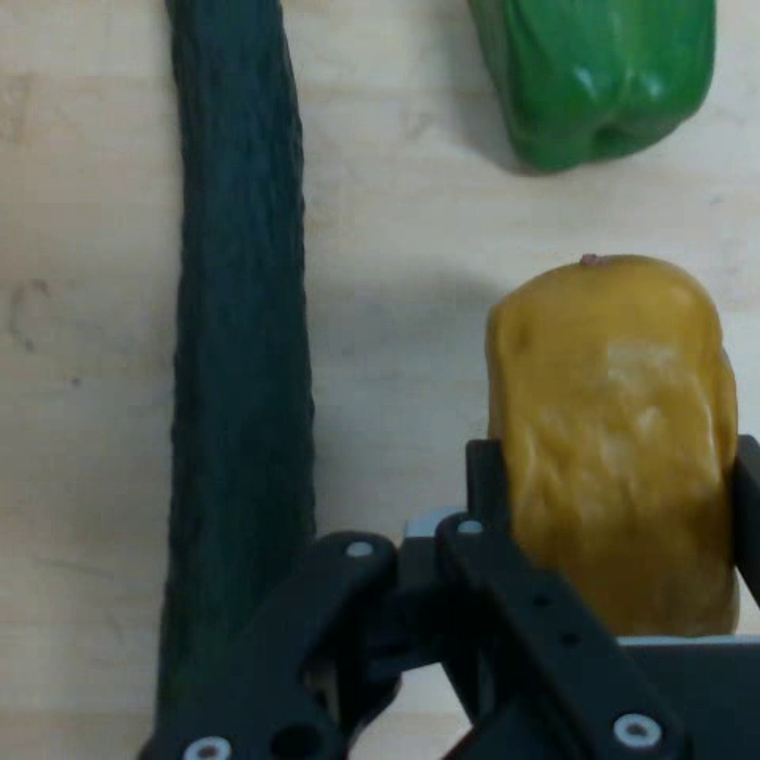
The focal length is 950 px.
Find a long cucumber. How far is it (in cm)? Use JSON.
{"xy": [243, 350], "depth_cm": 28.3}
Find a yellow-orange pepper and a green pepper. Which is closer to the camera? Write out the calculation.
Yellow-orange pepper: pixel (615, 445), depth ~ 17.8 cm
Green pepper: pixel (599, 72), depth ~ 27.3 cm
Comparison: 17.8 < 27.3
Answer: yellow-orange pepper
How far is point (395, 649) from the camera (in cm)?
14.4
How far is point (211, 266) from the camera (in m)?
0.29
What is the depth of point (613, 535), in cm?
17.6
